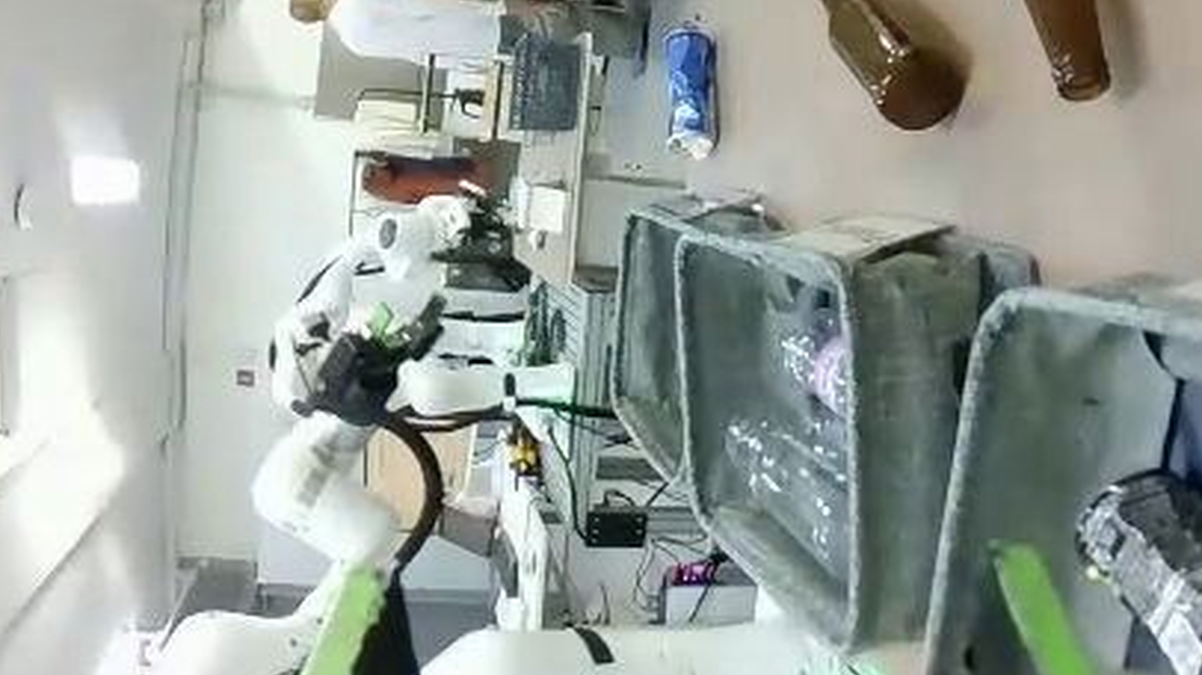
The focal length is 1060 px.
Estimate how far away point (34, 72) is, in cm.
328.6
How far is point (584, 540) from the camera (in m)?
2.514
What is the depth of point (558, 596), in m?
2.469
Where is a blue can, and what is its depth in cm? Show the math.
Pixel: (688, 45)
Opposite edges: (689, 28), (689, 155)
Apparent size = 155 − 28 = 127 px
Physical size ≈ 13.6 cm
Depth = focal length × physical size / apparent size = 1060 × 13.6 / 127 = 113.5 cm
